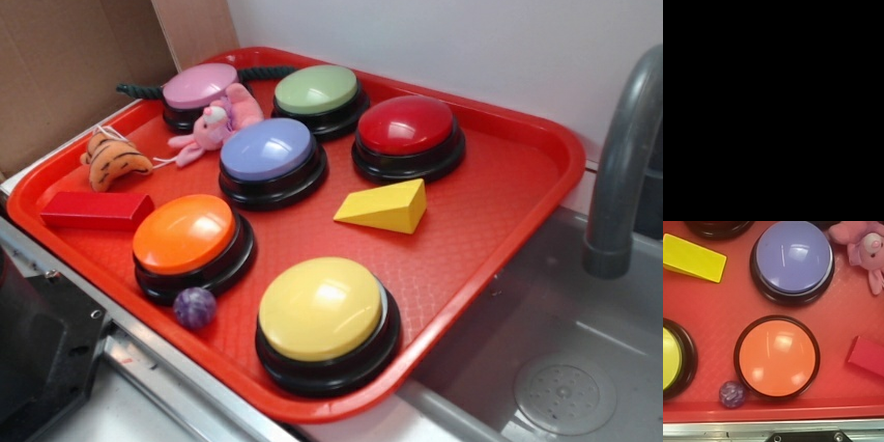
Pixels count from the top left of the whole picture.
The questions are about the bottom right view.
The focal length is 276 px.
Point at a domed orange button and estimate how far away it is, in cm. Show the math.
Location: (778, 358)
Edges: (734, 357), (819, 357)
Size in the image = 819 - 734 = 85 px
Real size ≈ 8.2 cm
Distance = focal length · real size / size in the image = 276 · 8.2 / 85 = 26.6 cm
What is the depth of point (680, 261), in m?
0.277
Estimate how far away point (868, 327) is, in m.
0.292
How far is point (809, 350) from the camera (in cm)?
26.1
